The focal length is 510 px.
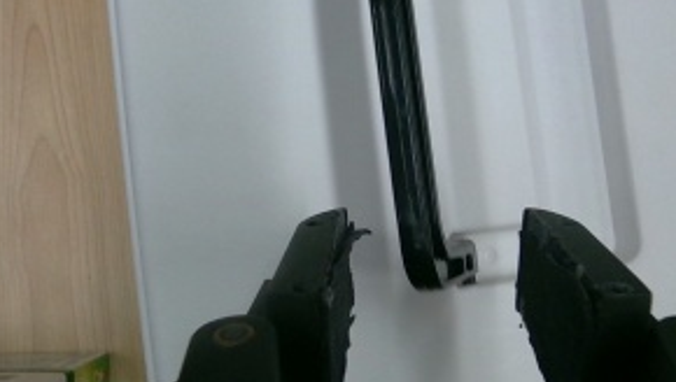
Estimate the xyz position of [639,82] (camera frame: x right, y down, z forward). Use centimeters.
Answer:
(9.4, -3.4, 14.9)

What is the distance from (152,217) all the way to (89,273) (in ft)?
0.534

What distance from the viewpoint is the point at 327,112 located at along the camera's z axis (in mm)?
143

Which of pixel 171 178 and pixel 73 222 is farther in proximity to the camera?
pixel 73 222

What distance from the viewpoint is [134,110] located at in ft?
0.460

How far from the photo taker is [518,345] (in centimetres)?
13.6

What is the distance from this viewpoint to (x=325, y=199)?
0.132m

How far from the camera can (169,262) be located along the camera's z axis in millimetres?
135

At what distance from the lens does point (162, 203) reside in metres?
0.137

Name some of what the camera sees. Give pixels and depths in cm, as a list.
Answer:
- black handle [404,119]: 12.0 cm

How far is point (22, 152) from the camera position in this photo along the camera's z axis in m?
0.280

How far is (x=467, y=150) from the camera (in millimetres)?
146

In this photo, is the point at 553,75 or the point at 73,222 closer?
the point at 553,75

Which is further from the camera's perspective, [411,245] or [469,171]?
[469,171]

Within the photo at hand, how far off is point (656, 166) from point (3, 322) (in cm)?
30.1

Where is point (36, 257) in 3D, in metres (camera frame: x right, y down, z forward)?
(-0.152, 0.035, 0.274)

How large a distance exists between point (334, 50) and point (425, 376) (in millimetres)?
94
